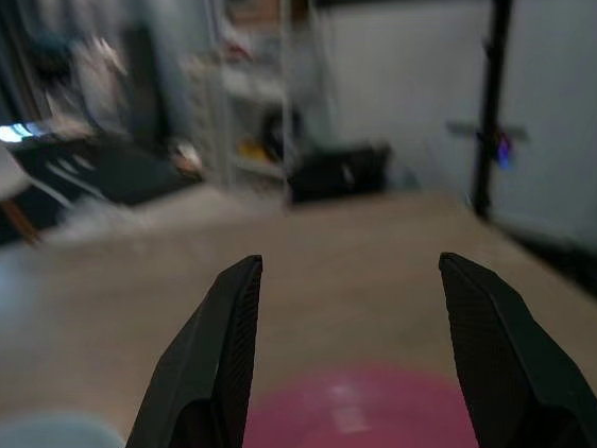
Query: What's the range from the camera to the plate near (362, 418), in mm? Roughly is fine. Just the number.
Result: 316
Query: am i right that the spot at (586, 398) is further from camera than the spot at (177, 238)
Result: No
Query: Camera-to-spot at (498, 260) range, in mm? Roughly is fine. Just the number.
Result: 505
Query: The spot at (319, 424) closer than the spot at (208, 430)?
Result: No
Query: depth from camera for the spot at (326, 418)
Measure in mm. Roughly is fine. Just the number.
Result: 313
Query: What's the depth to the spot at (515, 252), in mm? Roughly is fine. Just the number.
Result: 521
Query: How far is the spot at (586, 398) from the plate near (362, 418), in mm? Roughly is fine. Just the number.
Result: 276
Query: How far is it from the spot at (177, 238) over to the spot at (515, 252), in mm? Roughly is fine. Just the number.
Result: 446
